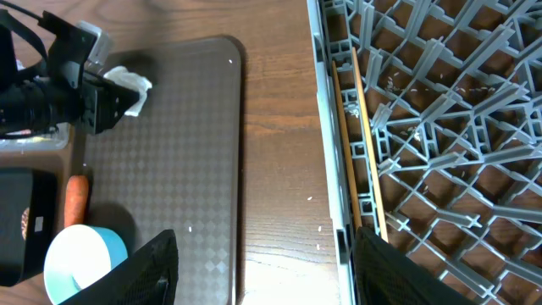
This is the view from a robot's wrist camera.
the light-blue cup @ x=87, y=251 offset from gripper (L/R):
left by 276 millimeters
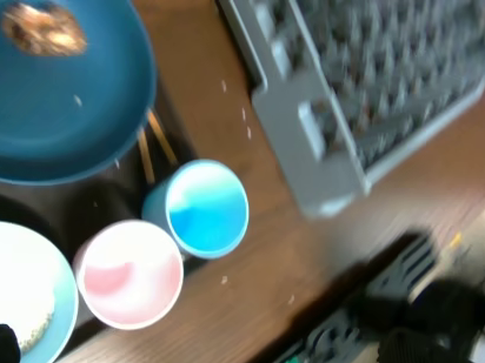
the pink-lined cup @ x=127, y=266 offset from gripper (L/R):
left by 65 millimeters
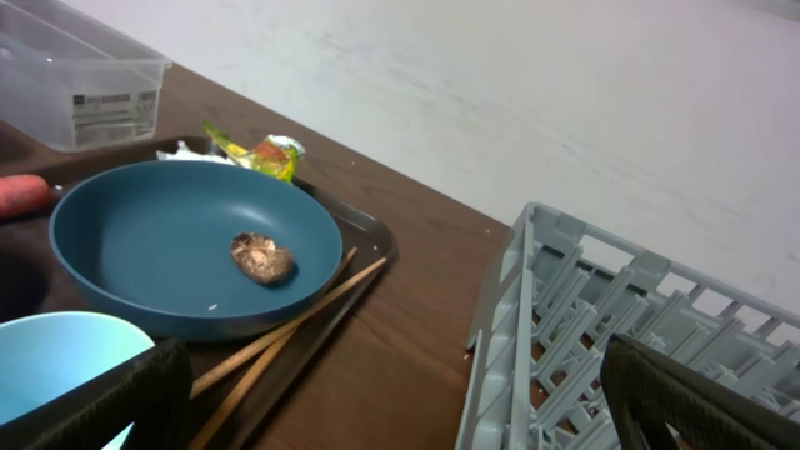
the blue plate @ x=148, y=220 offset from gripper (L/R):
left by 215 millimeters
